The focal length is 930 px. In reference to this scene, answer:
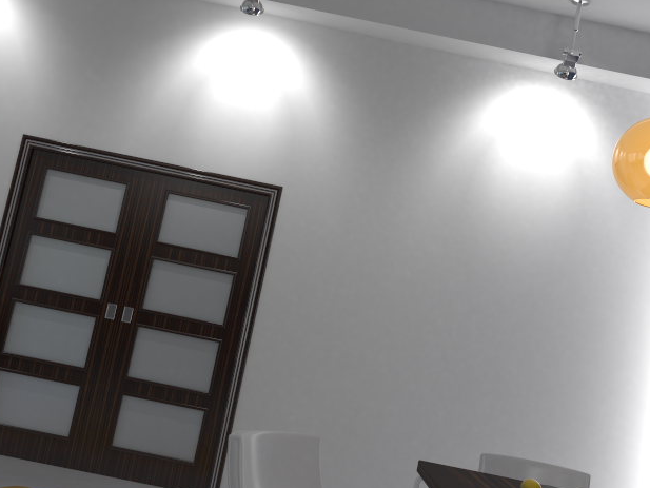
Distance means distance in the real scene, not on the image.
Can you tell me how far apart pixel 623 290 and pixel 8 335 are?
4.06 metres

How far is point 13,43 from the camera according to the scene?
20.6 feet

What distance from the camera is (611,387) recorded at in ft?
20.2

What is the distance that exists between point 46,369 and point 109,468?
0.76 metres

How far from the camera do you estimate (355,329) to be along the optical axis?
6.17 m

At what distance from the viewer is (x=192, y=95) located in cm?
627

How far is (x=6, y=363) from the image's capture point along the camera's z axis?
6.13m

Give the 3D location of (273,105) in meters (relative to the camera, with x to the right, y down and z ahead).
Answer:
(-0.35, -0.93, 6.28)

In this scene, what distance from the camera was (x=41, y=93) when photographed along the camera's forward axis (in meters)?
6.25

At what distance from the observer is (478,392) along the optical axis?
6154 millimetres

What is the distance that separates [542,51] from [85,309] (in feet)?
11.3

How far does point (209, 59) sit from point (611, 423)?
3.61 meters

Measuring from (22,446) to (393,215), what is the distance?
2826mm

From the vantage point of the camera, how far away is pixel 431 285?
6.20 meters

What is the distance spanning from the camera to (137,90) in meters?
6.27

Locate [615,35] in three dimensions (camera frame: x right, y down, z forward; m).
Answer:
(1.91, -1.37, 6.06)

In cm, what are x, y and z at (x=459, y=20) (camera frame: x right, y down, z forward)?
(88, -146, 604)

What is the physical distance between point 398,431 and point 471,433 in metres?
0.48
